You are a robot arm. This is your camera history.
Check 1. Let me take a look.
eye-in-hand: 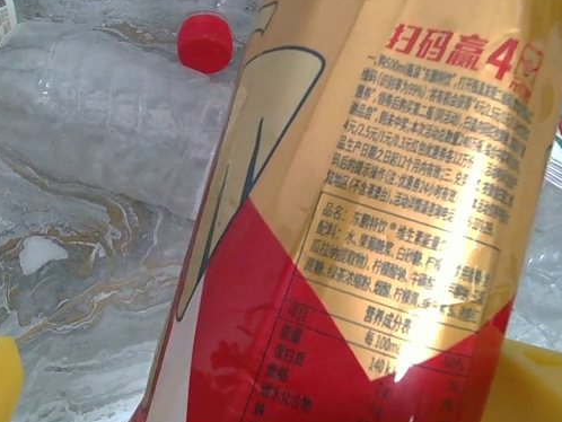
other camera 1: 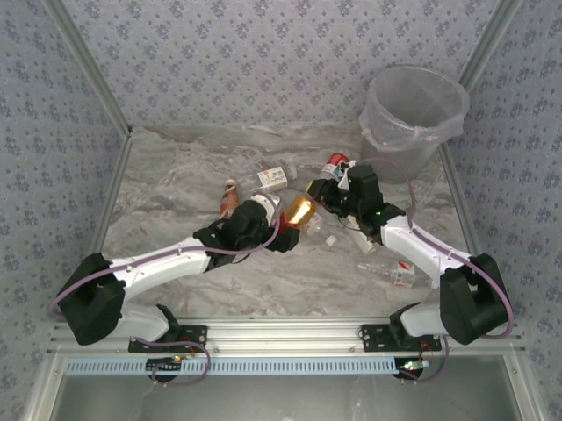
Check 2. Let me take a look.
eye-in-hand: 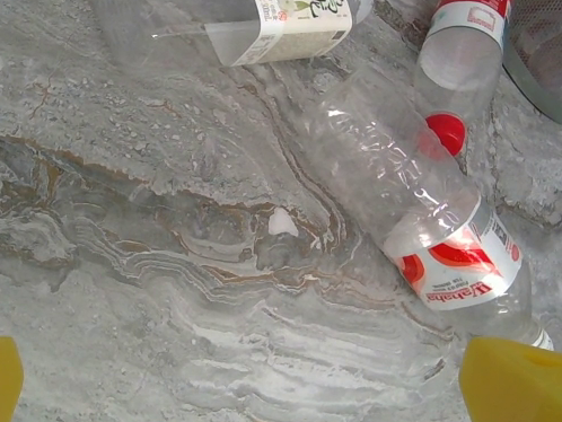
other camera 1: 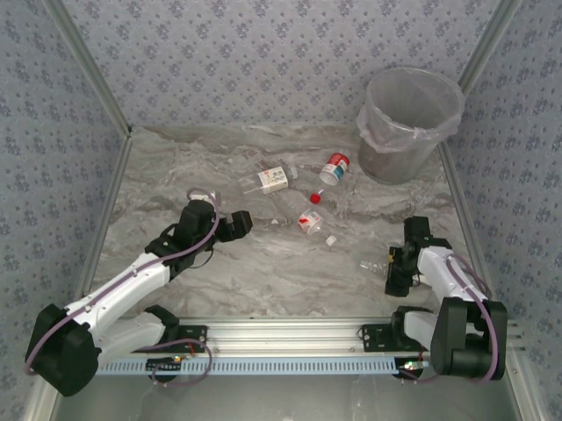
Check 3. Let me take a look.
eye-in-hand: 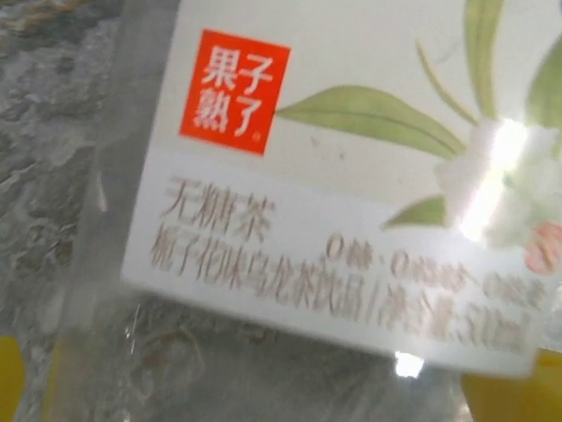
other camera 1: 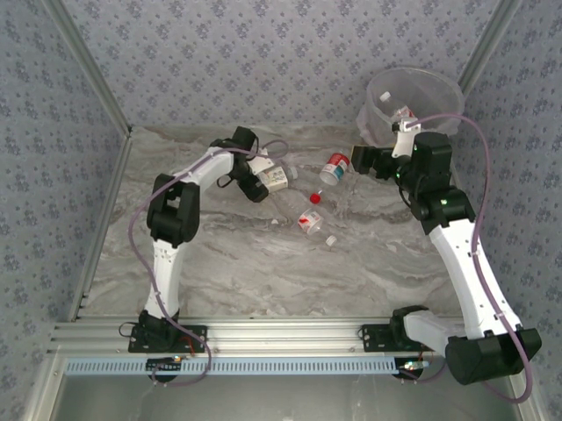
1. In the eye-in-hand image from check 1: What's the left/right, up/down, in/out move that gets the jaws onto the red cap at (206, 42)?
That's 1.9 cm to the left, 4.2 cm up and 18.8 cm forward.
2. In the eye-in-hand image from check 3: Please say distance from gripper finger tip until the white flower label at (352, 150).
5.9 cm, roughly.
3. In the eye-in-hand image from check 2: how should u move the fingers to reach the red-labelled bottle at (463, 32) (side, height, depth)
Looks like 17.7 cm to the right, 3.9 cm up and 30.2 cm forward.
